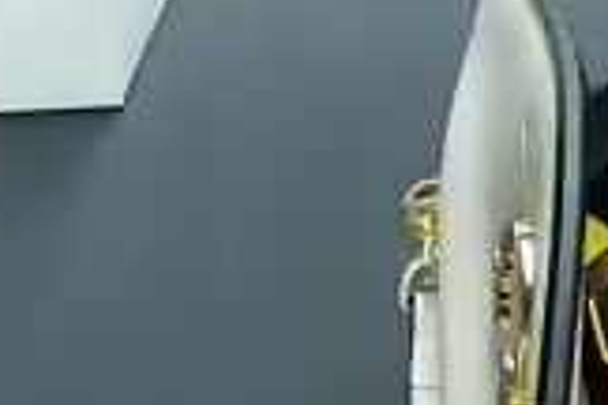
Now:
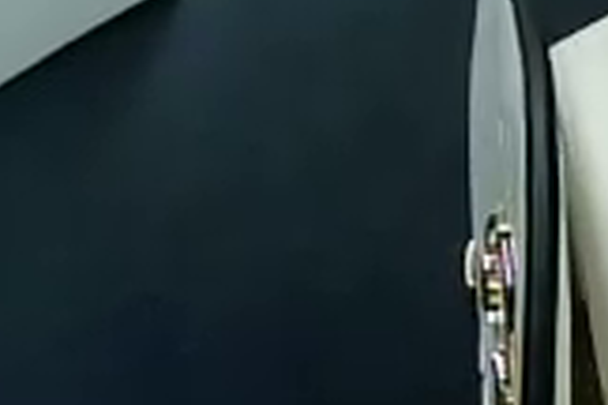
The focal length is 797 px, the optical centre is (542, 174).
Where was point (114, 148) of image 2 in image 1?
[39, 252]
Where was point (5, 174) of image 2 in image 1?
out of view
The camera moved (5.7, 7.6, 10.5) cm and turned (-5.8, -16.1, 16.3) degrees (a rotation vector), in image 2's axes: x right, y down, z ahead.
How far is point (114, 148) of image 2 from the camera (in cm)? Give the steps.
Match in image 1: (39, 252)
Lens distortion: too large to triangulate
Depth by eye: about 34.3 cm
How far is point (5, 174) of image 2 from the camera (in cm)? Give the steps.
Match in image 1: out of view, so can't triangulate
Depth by eye: about 37.6 cm
